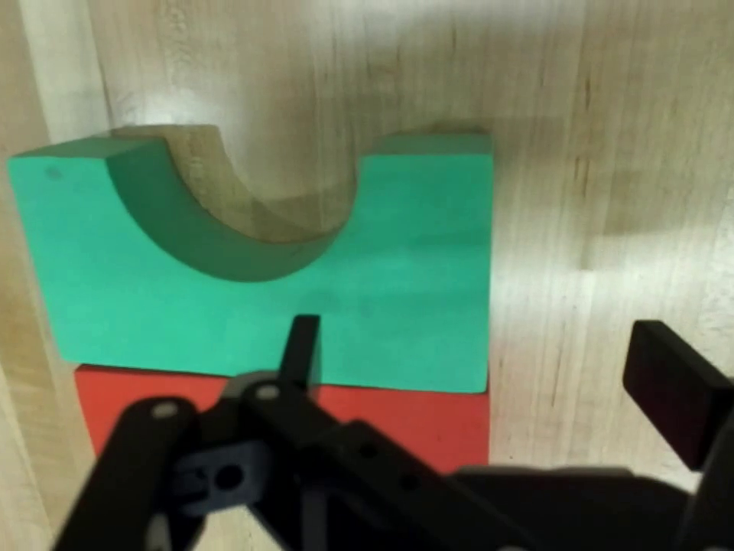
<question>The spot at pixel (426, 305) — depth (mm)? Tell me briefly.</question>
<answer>170 millimetres from the camera.</answer>
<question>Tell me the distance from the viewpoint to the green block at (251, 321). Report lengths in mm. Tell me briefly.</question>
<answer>183 millimetres.</answer>
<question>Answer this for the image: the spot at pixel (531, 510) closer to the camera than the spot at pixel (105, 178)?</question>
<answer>Yep.</answer>
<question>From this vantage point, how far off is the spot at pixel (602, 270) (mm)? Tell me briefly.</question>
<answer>189 millimetres from the camera.</answer>
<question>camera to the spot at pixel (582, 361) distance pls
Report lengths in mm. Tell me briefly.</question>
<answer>Somewhere near 203 millimetres.</answer>
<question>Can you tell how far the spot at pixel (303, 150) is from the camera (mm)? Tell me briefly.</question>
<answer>Estimated at 195 millimetres.</answer>
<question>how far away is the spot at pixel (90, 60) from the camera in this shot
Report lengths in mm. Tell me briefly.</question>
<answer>Roughly 199 millimetres from the viewpoint.</answer>
